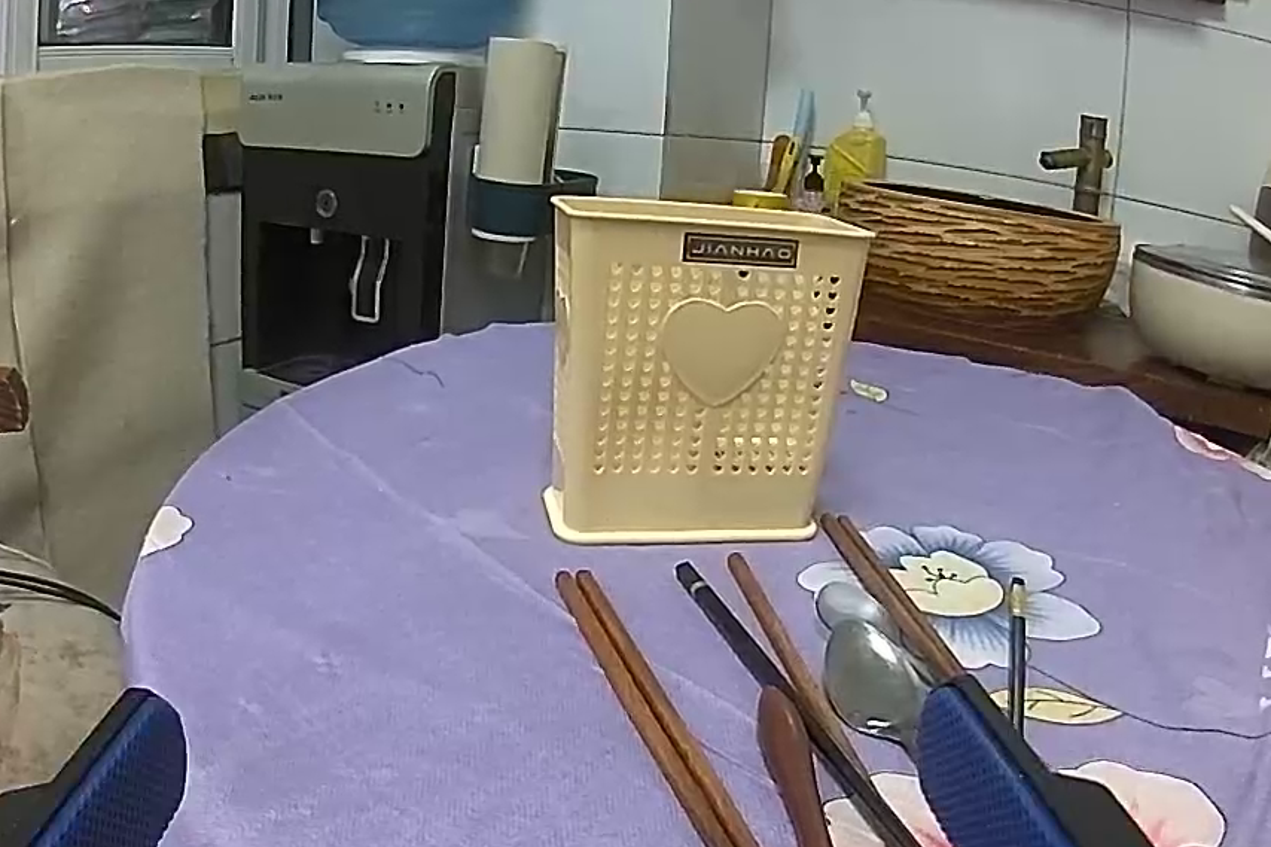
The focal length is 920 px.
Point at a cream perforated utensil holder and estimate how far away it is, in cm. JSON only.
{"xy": [700, 322], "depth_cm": 39.6}
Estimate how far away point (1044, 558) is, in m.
0.426
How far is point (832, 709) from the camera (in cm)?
30.8
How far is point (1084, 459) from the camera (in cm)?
56.5
